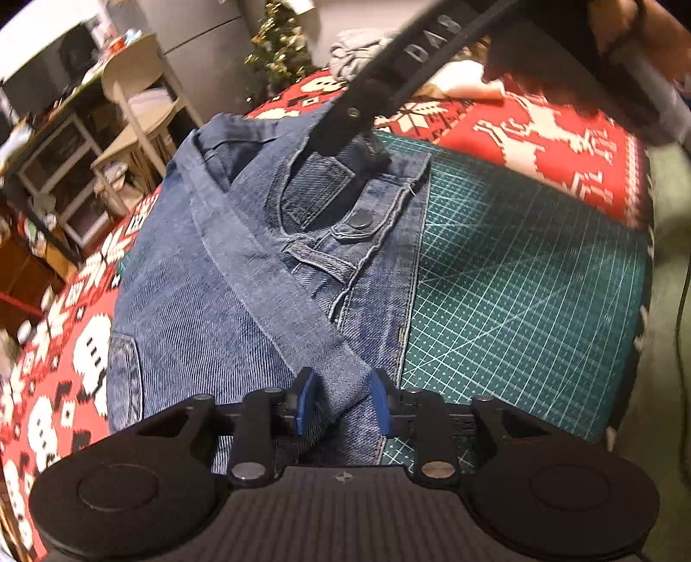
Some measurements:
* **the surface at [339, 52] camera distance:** 0.42 meters
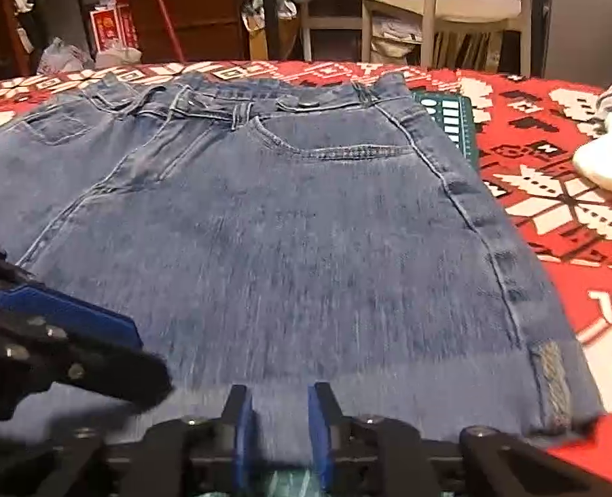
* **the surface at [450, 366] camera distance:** 0.18 meters
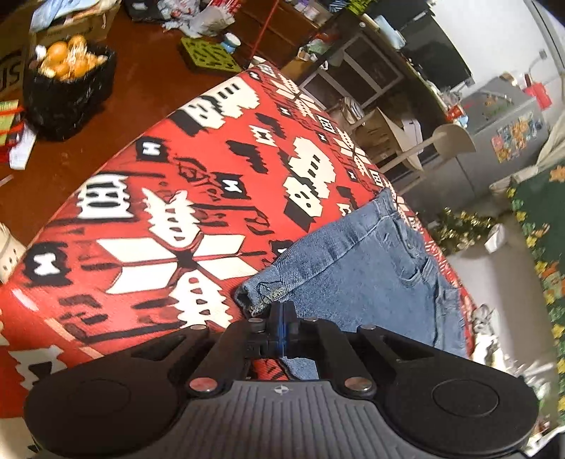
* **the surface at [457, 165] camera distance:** 1.45 meters
